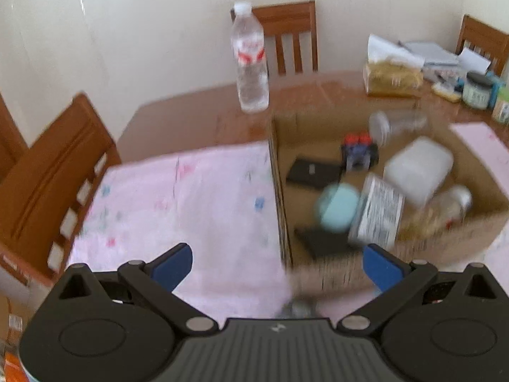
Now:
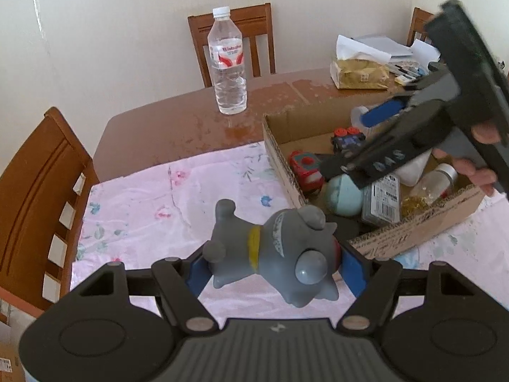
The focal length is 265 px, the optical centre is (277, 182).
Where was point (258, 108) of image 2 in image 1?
[280, 107]
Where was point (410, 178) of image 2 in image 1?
[418, 198]
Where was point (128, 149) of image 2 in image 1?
[148, 137]
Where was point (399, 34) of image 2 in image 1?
[448, 41]
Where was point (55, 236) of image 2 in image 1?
[70, 209]
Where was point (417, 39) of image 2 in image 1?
[465, 48]
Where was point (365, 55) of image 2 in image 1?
[398, 59]
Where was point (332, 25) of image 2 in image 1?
[380, 27]
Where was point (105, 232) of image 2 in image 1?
[109, 214]
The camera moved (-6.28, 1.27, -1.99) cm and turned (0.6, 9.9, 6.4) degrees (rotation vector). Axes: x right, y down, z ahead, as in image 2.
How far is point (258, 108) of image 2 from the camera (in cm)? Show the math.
In image 1: (280, 107)
Lens distortion: small
With the camera's turn undone = (280, 107) rotated by (-0.6, -9.9, -6.4) degrees = (226, 112)
Parallax in x = 226 - 258 = -32 px
Pixels from centre = 226 - 277 = -51 px
Depth = (focal length × move right - pixels from centre × move ahead) / parallax = (265 × (-6.28) - (-51) × (-1.99)) / (-32) = (-1664.2 - 101.49) / (-32) = -1765.69 / (-32) = 55.2 cm
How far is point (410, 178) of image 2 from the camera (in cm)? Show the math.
In image 1: (418, 198)
Lens distortion: too large to triangulate
Depth by eye ≈ 32.2 cm
